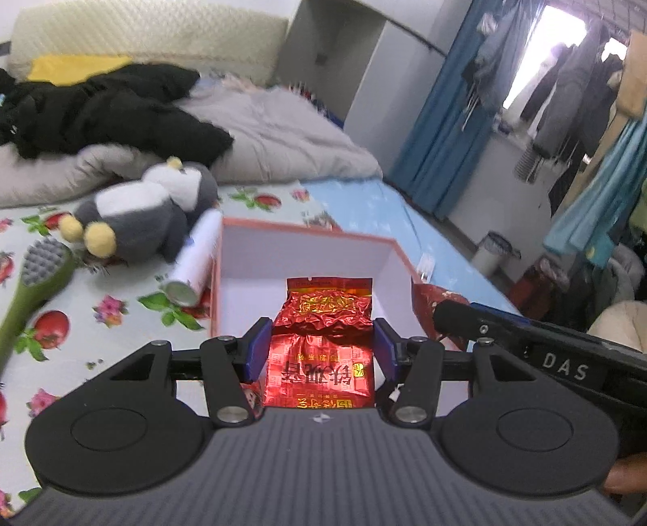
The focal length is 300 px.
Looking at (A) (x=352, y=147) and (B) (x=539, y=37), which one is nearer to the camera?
(A) (x=352, y=147)

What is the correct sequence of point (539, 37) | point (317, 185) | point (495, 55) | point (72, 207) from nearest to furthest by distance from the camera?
point (72, 207), point (317, 185), point (495, 55), point (539, 37)

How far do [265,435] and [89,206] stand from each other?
508 mm

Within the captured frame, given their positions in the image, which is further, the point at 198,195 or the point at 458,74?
the point at 458,74

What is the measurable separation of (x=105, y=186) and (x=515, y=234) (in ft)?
7.825

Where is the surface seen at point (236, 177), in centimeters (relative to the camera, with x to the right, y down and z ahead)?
(-21.6, -19.0, 71.9)

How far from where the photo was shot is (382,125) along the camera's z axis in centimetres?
211.8

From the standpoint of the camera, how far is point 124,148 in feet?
1.709

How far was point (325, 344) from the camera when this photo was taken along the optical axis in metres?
0.147

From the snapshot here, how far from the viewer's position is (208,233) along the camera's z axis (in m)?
0.490

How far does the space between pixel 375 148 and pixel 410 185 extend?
1.582ft

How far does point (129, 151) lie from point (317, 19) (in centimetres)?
184.7

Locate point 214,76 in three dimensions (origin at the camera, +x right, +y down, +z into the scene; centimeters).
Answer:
(-46.6, -75.7, 107.2)

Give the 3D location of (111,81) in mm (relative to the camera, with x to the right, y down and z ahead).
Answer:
(-588, -479, 581)

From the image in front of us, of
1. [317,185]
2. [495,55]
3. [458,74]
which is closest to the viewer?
[317,185]

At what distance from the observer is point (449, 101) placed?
2028mm

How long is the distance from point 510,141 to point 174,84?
7.118ft

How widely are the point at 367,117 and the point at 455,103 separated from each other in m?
0.744

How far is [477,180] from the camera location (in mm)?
2132

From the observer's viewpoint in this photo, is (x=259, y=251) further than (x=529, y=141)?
No

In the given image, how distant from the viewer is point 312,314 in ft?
0.524

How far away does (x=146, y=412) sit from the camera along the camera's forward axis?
53mm

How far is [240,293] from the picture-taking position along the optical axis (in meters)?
0.480
